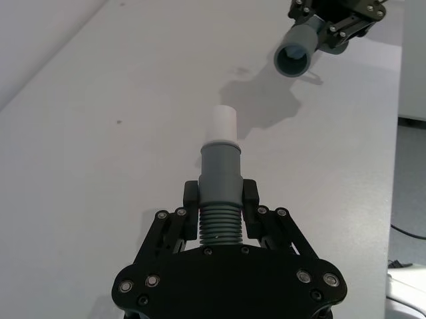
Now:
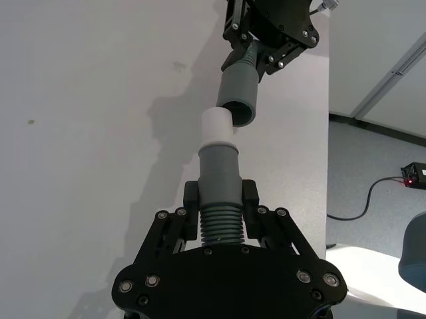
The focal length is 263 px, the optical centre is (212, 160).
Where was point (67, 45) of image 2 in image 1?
[146, 57]
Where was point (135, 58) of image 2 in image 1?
[202, 65]
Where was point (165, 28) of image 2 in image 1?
[230, 37]
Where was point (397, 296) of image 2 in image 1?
out of view
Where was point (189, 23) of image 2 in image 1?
[252, 31]
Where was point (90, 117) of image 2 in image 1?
[163, 118]
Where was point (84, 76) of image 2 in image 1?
[159, 83]
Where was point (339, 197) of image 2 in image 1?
[417, 212]
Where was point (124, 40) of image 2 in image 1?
[193, 50]
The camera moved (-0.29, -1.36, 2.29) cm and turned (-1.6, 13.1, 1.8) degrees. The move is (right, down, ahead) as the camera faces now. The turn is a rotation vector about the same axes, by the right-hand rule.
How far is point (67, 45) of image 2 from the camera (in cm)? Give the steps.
Match in image 1: (146, 57)
Lens distortion: small
Corrected for the turn = (146, 57) rotated by (1.6, -13.1, -1.8) degrees = (72, 42)
Parallax in x = 72 - 67 = 5 px, too small to triangulate
Depth ≈ 37.3 cm
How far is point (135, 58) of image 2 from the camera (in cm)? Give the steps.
Match in image 1: (202, 65)
Lens distortion: small
Corrected for the turn = (202, 65) rotated by (1.6, -13.1, -1.8) degrees = (136, 54)
Parallax in y = 54 - 58 = -4 px, too small to triangulate
Depth ≈ 38.3 cm
